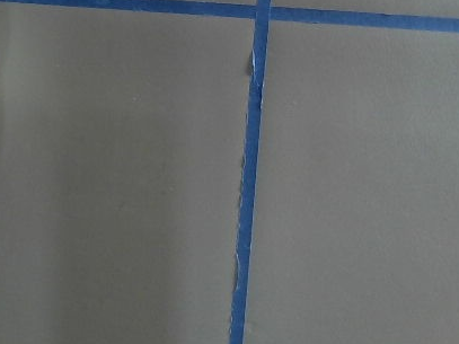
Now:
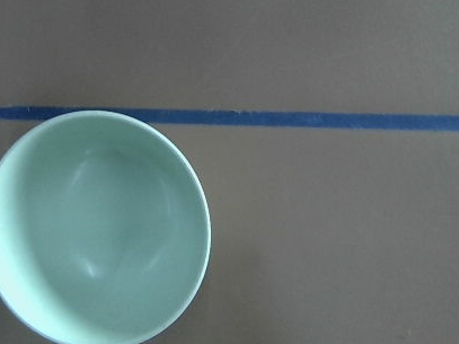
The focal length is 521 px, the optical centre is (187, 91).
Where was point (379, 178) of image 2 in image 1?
[153, 54]
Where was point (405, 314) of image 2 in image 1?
[167, 172]
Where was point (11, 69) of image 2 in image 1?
out of view
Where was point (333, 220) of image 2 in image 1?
[112, 88]
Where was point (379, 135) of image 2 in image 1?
[155, 17]
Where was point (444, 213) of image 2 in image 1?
[206, 86]
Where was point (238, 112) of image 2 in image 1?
out of view
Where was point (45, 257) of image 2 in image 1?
out of view
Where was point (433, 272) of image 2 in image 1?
[193, 137]
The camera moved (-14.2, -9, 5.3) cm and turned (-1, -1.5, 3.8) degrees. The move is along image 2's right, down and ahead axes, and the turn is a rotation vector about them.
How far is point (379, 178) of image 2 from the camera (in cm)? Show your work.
In image 1: (153, 54)
Lens distortion: small
With the camera's turn undone = (153, 54) rotated by (1, 1.5, -3.8) degrees = (164, 47)
Parallax in x = 164 - 379 = -215 px
Pixels from centre = 164 - 187 = -23 px
Depth = (focal length * move right - pixels from centre * move ahead) / parallax = (521 * (-14.2) - (-23) * 5.3) / (-215) = (-7398.2 - (-121.9)) / (-215) = -7276.3 / (-215) = 33.8 cm
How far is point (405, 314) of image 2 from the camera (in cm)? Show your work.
In image 1: (167, 172)
Lens distortion: small
With the camera's turn undone = (167, 172) rotated by (1, 1.5, -3.8) degrees = (186, 163)
Parallax in x = 186 - 405 = -219 px
Pixels from centre = 186 - 187 = -1 px
Depth = (focal length * move right - pixels from centre * move ahead) / parallax = (521 * (-14.2) - (-1) * 5.3) / (-219) = (-7398.2 - (-5.3)) / (-219) = -7392.9 / (-219) = 33.8 cm
